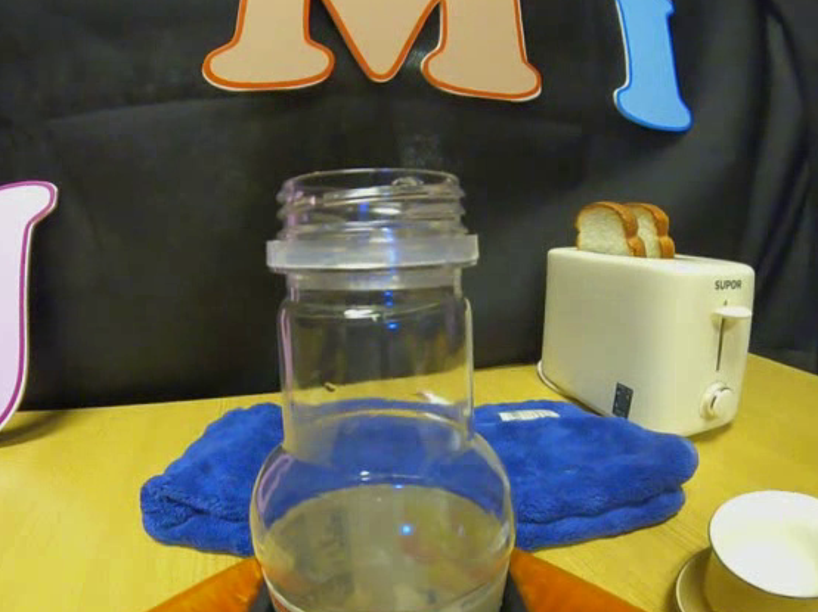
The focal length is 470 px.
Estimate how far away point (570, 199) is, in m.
0.49
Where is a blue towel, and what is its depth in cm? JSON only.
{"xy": [600, 472], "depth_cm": 24.2}
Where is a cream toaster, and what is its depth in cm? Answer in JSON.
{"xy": [645, 314], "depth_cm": 31.1}
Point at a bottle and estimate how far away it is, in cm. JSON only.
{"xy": [383, 524], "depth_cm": 8.3}
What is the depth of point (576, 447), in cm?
28.2
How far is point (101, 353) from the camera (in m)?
0.42
